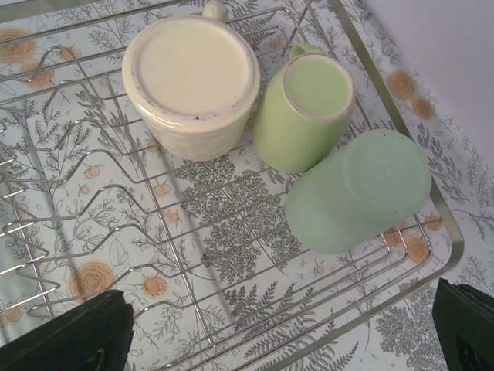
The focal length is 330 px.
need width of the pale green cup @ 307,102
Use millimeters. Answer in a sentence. In reality, the pale green cup @ 307,102 is 69 mm wide.
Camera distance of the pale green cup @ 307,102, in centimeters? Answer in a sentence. The pale green cup @ 307,102 sits 24.2 cm from the camera.
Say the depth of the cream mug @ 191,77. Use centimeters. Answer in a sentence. The cream mug @ 191,77 is at a depth of 24.7 cm.
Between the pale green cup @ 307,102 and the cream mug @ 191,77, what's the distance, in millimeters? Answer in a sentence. The real-world distance between the pale green cup @ 307,102 and the cream mug @ 191,77 is approximately 89 mm.
